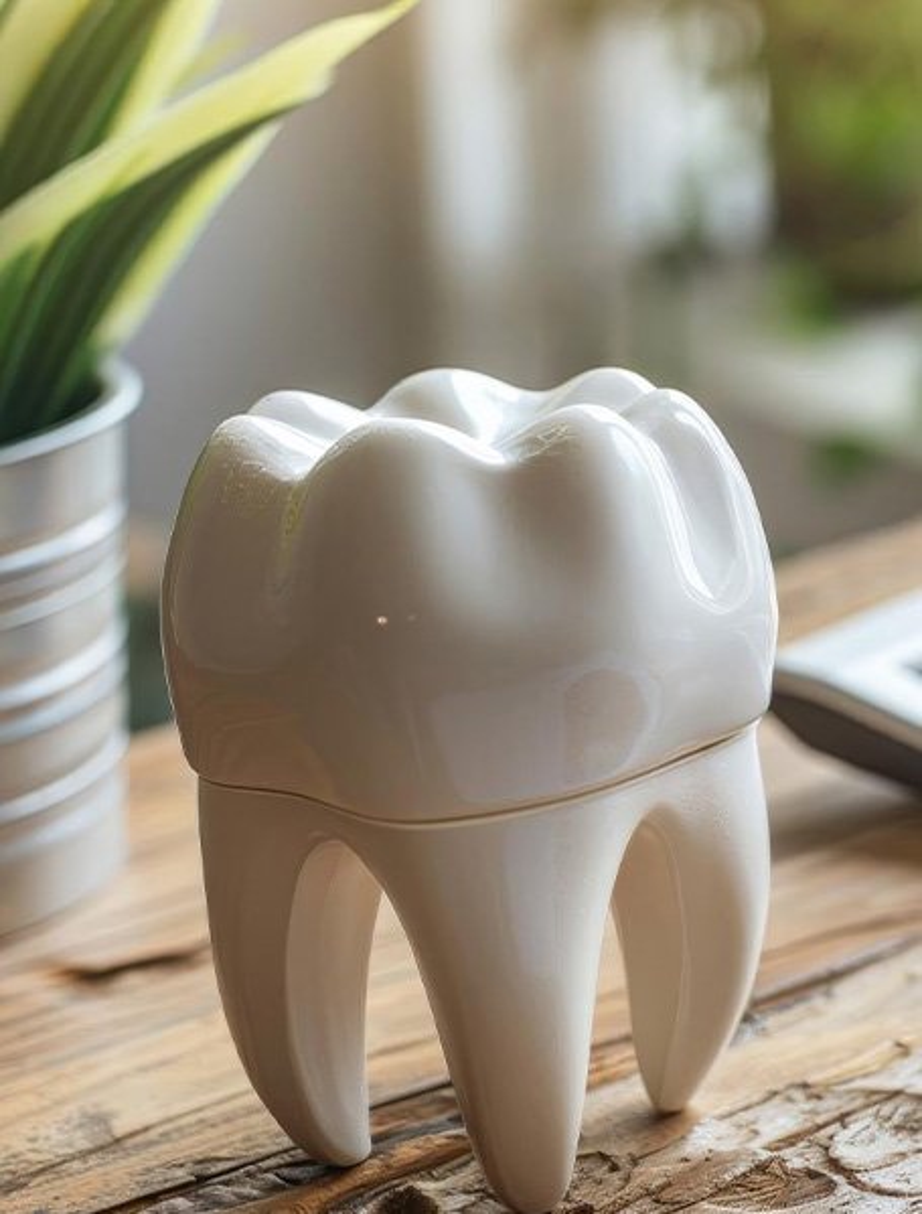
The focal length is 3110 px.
The width across the tooth root at pixel (509, 975) works out to 28 mm.
The true length of the tooth root at pixel (509, 975), not its pixel size, is 64 mm.
By my estimate, the tooth crown at pixel (463, 596) is 486 mm from the camera.
